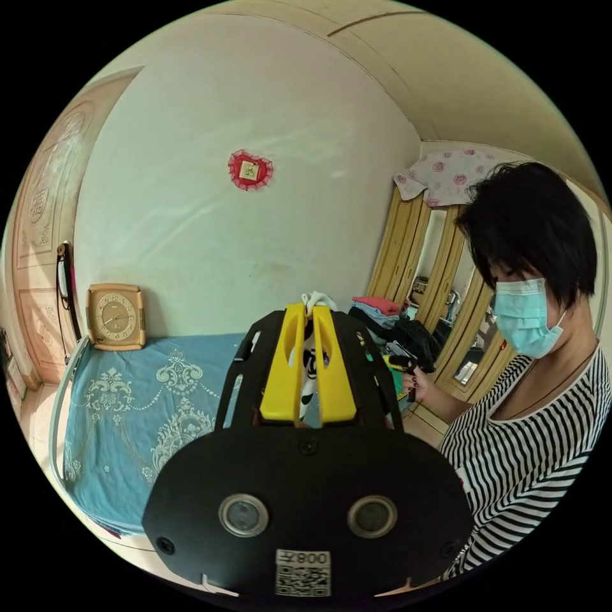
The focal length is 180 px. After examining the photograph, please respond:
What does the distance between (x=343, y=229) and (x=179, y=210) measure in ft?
5.416

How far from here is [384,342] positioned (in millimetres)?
1910

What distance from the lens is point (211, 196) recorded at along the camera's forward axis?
3.465 ft

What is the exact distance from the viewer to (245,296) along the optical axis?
61.52 inches

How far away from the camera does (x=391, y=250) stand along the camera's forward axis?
221.7 centimetres

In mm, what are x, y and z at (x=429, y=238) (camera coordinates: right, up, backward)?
(1546, 915, -1853)

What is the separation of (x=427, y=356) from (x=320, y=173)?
201.1 centimetres

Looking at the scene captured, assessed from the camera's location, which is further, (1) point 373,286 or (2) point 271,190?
(1) point 373,286

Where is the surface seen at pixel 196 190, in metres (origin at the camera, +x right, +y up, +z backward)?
(-0.804, 0.872, -0.971)

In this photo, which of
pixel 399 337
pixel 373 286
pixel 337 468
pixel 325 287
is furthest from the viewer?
pixel 373 286

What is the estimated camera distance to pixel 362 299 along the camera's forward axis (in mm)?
2068

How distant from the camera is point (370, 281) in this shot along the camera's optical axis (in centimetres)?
254.7

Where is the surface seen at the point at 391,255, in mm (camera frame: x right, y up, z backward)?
(1142, 750, -2226)

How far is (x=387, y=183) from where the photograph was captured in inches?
79.15

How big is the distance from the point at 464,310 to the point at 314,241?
1.845 metres

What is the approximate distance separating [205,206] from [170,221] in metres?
0.283

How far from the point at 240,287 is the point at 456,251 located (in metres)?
2.358

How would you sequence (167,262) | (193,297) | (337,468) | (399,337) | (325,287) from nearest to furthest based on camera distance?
(337,468) → (167,262) → (193,297) → (399,337) → (325,287)

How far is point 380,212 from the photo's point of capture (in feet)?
7.106

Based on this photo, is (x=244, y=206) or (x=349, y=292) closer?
(x=244, y=206)

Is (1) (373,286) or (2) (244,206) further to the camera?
(1) (373,286)

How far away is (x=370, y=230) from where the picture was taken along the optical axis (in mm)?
2180

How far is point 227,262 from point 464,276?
2.455 metres
